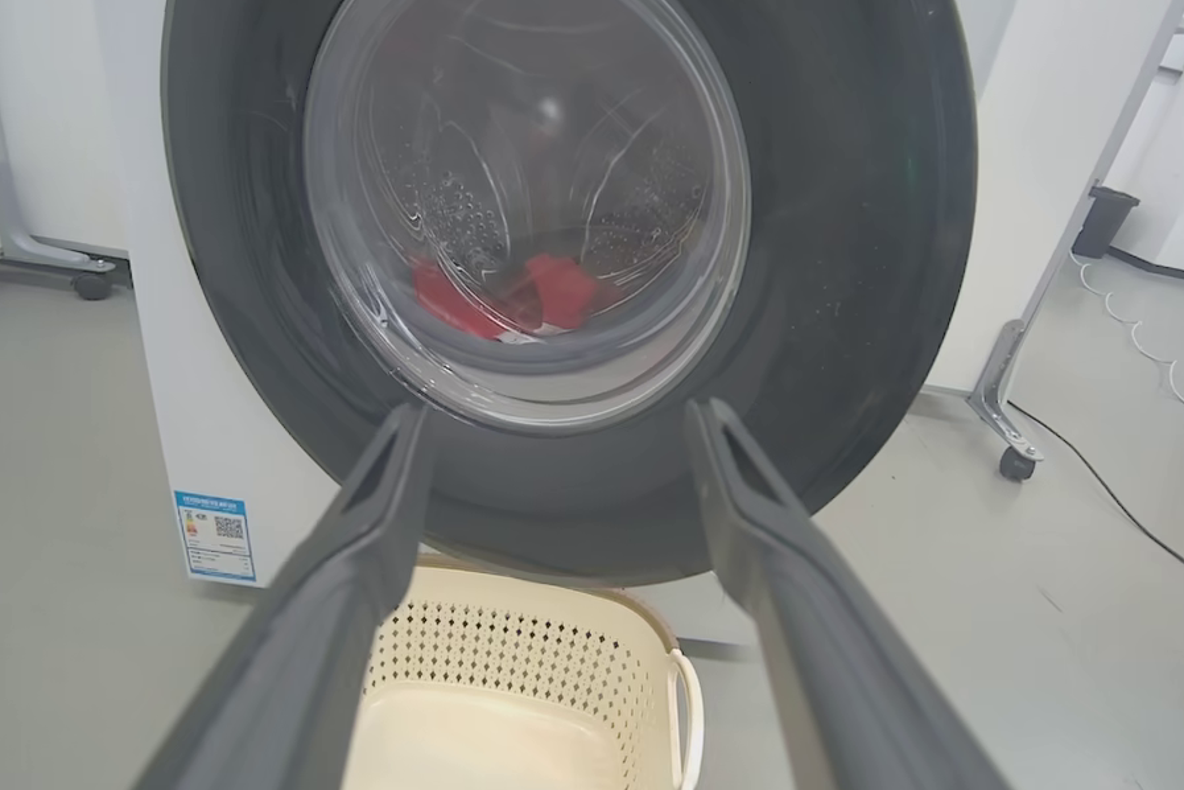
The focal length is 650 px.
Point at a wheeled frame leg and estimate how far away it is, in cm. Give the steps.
Pixel: (986, 399)
Endpoints: (995, 343), (1010, 479)
Size in pixels = sqrt((1010 - 995)**2 + (479 - 343)**2) = 137 px
True size ~ 23.6 cm
Depth = focal length * true size / size in pixels = 650 * 23.6 / 137 = 112.0 cm
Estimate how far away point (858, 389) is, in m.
0.31
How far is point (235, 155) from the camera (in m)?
0.40
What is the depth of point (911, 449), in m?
1.09
